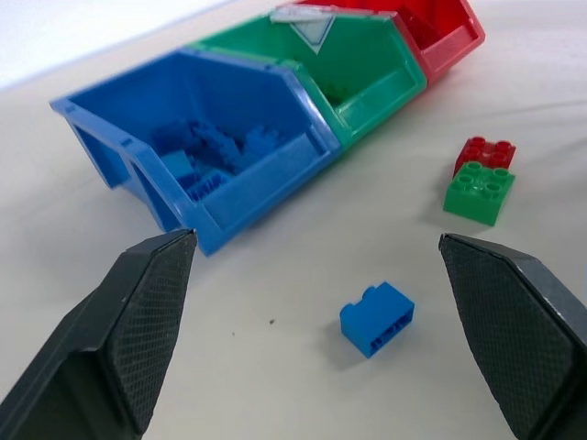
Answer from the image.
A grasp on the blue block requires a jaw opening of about 2.4 centimeters.
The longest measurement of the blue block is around 3.5 centimeters.
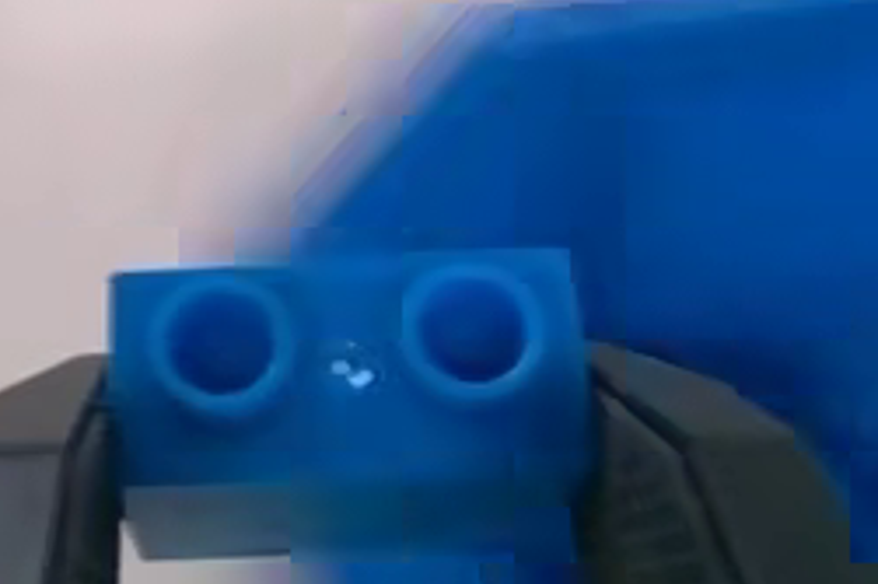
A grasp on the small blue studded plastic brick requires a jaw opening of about 3.1 centimeters.
